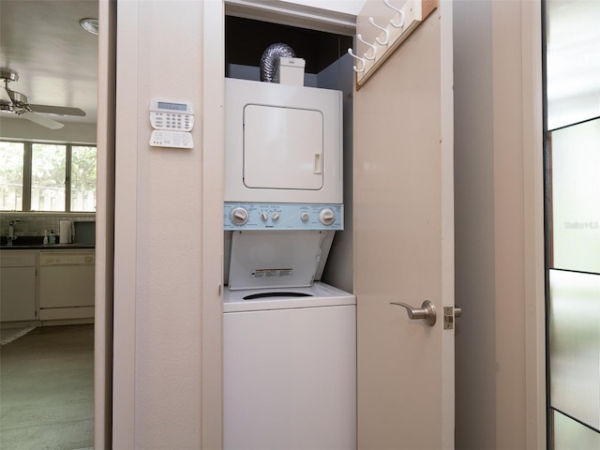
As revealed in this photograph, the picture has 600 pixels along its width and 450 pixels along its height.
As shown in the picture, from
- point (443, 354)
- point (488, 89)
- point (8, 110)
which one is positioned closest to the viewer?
point (443, 354)

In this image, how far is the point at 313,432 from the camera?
1.63 meters

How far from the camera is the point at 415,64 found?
116 cm

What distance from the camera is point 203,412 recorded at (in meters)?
1.39

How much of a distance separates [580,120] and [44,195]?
5.97 m

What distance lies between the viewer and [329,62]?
2396 mm

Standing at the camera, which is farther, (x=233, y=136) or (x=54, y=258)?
(x=54, y=258)

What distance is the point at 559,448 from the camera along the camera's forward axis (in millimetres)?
1019

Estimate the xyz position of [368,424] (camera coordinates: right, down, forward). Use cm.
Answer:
(29, 85, 153)

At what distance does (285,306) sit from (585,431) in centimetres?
107

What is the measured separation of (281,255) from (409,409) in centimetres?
101

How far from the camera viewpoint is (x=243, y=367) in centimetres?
154

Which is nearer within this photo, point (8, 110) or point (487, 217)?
point (487, 217)

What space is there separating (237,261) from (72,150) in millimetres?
4509

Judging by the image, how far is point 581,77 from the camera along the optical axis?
965mm

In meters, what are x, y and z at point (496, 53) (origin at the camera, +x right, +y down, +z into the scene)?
(0.64, -0.56, 1.17)

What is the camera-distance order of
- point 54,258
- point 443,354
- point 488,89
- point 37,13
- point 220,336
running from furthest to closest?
point 54,258
point 37,13
point 220,336
point 488,89
point 443,354

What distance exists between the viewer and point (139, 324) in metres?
1.35

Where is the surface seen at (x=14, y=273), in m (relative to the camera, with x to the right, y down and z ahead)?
(-3.46, 0.58, 4.34)

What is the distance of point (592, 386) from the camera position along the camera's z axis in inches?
37.4

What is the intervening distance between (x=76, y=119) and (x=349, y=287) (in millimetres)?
4899

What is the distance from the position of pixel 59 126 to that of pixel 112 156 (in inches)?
131

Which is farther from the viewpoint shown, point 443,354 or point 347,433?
point 347,433
